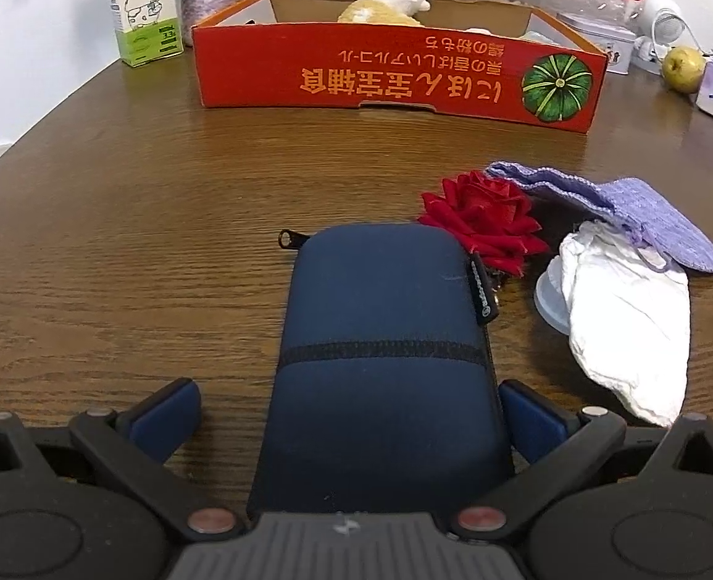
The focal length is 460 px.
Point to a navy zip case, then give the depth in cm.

column 382, row 356, 13.4 cm

